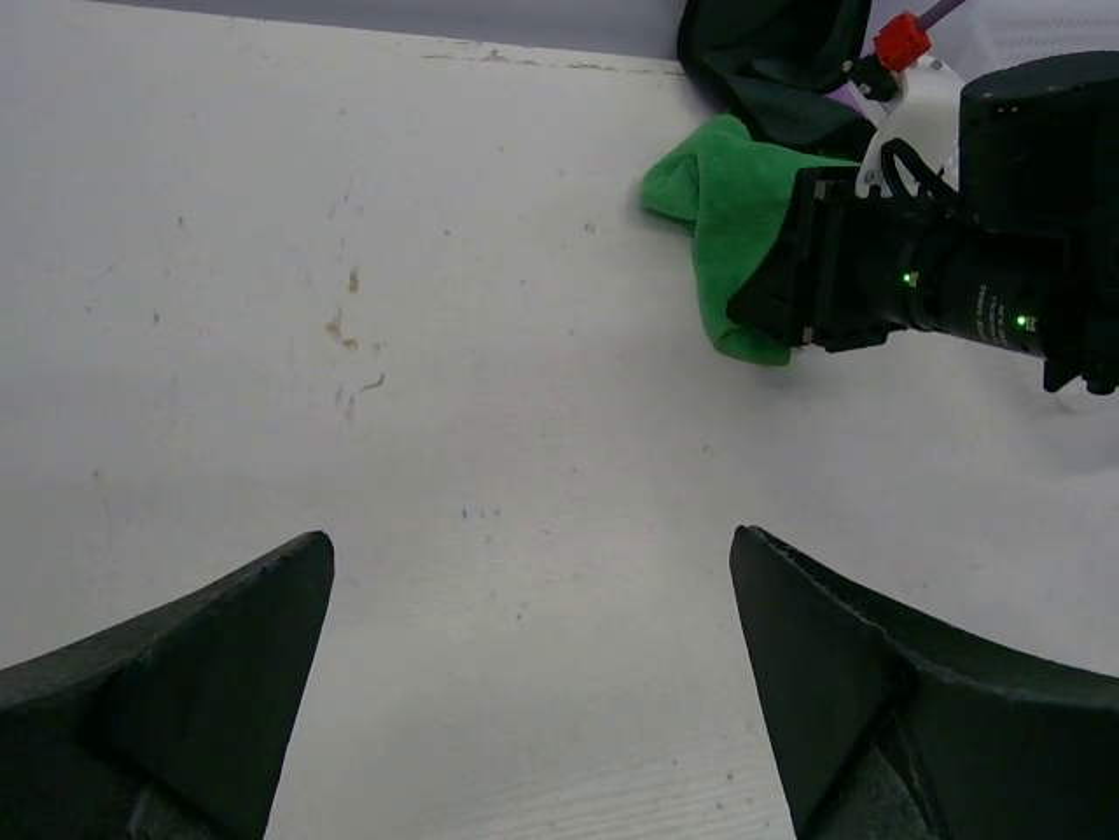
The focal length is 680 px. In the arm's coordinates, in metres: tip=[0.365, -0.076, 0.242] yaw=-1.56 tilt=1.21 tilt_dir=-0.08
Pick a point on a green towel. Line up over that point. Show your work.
Green towel: pixel (724, 184)
Going straight down, the gripper lands at: (443, 623)
Offset right in the image ≈ 0.160 m
Offset up in the image ≈ 0.278 m
Image right, in the arm's axes = (cos(yaw), sin(yaw)) = (cos(-1.56), sin(-1.56)) = (0.011, -1.000)
Image up, in the arm's axes = (-sin(yaw), cos(yaw)) = (1.000, 0.011)
Move = offset right × image right + offset up × image up = 0.160 × (0.011, -1.000) + 0.278 × (1.000, 0.011) = (0.280, -0.157) m
Target = tip + move = (0.365, -0.076) + (0.280, -0.157) = (0.645, -0.233) m
Length of the move = √(0.280² + (-0.157)²) = 0.321 m
Lined up before moving (within 0.02 m)? 0.321 ≥ 0.02, so no
